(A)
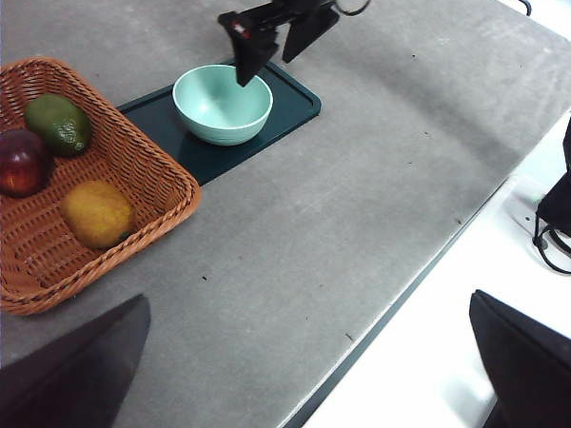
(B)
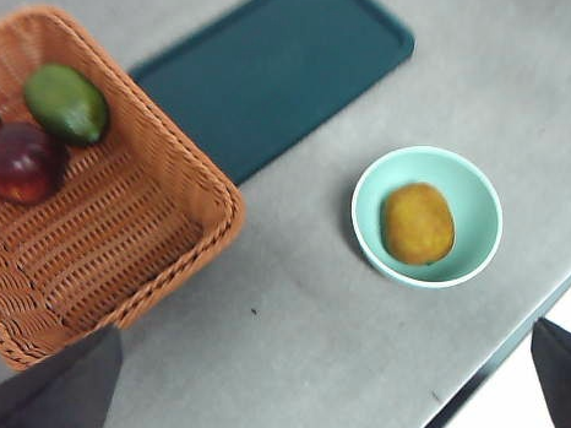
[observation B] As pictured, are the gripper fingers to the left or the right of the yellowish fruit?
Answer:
left
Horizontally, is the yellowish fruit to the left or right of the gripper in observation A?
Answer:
left
